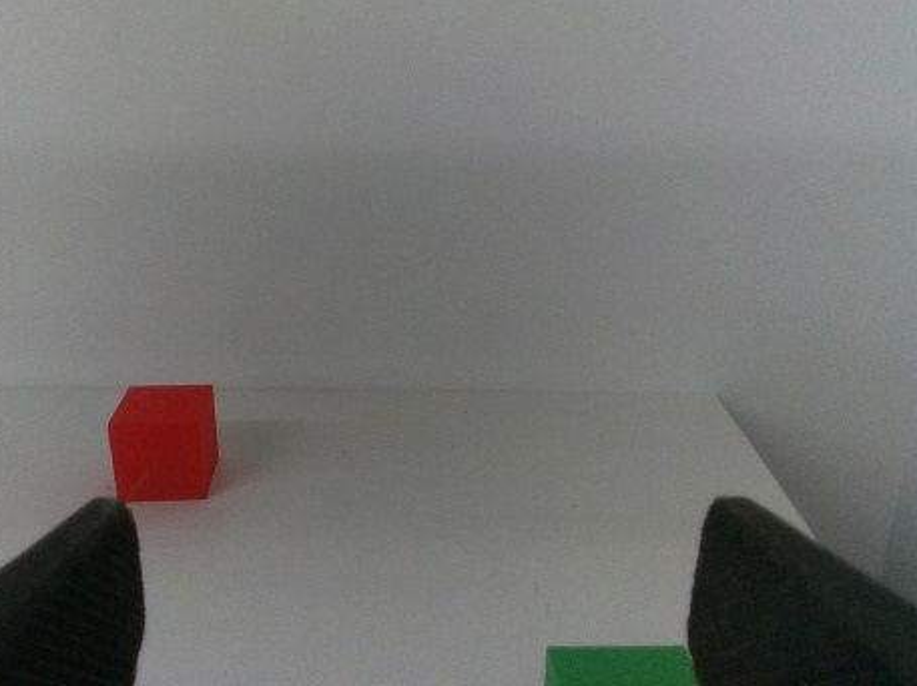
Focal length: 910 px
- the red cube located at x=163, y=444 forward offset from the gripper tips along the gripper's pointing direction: 13.9 inches
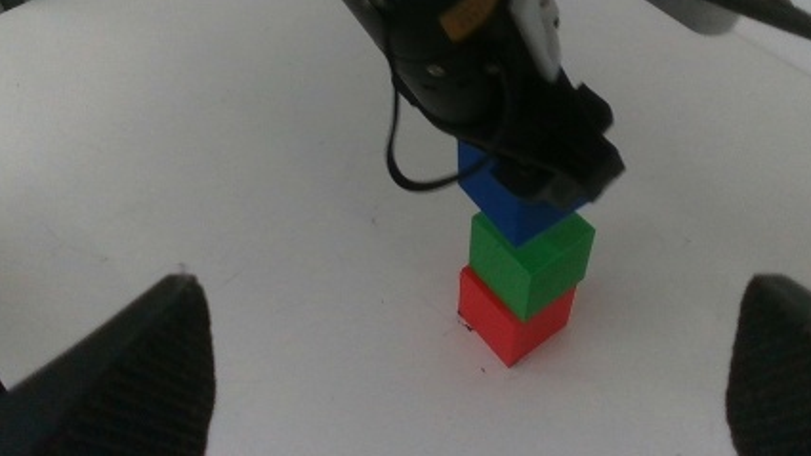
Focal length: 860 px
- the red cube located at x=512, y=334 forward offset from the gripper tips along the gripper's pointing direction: 13.0 inches
